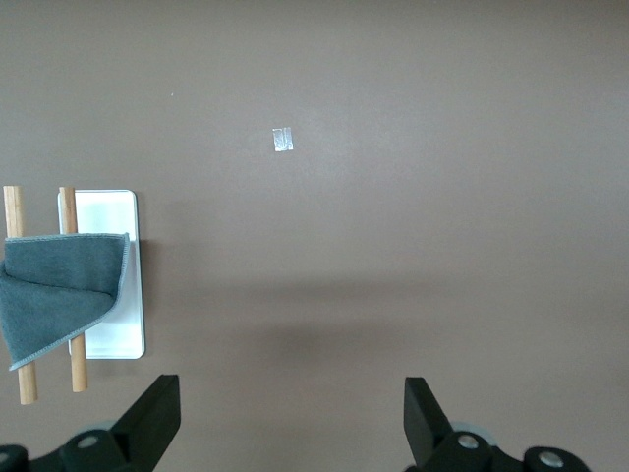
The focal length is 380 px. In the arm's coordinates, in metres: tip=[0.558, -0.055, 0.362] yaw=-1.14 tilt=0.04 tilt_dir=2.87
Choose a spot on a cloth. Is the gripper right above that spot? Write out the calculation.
Cloth: at (62, 280)
Where the gripper would land: (318, 252)
Error right in the picture ≈ -0.288 m
Error up in the picture ≈ -0.011 m
Picture right, in the arm's axes = (cos(yaw), sin(yaw)) = (cos(-1.14), sin(-1.14)) = (0.418, -0.909)
Picture up, in the arm's axes = (-sin(yaw), cos(yaw)) = (0.909, 0.418)
Move = error right × picture right + error up × picture up = -0.288 × (0.418, -0.909) + (-0.011) × (0.909, 0.418) = (-0.130, 0.257) m
New position = tip + move = (0.558, -0.055) + (-0.130, 0.257) = (0.428, 0.202) m
Distance to move = √((-0.130)² + 0.257²) = 0.288 m
Lined up (within 0.02 m)? 0.288 ≥ 0.02, so no
